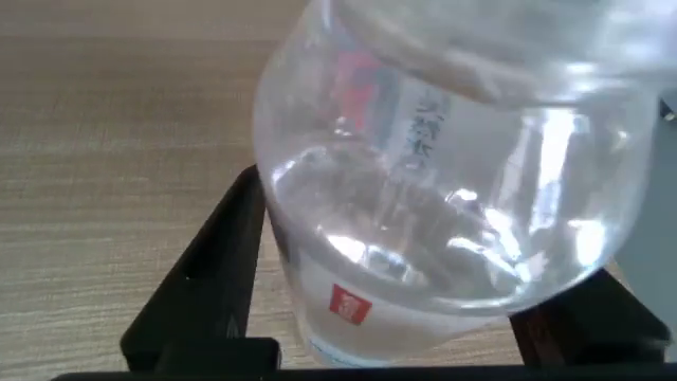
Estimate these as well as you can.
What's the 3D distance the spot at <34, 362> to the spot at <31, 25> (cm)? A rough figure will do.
Looks like 22 cm.
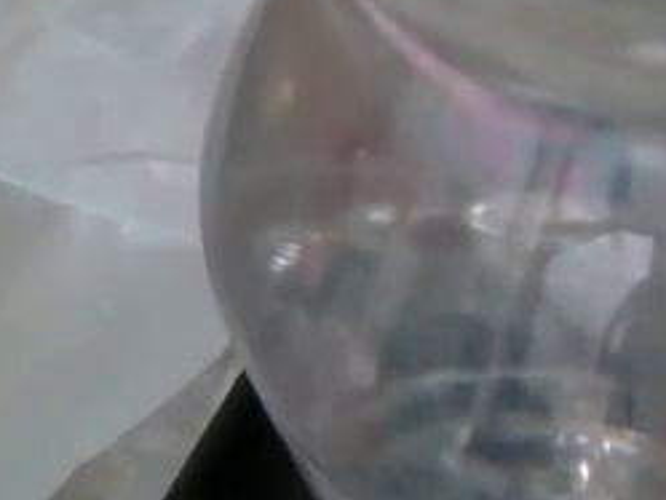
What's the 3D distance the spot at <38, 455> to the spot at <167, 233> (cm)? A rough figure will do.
Looks like 6 cm.
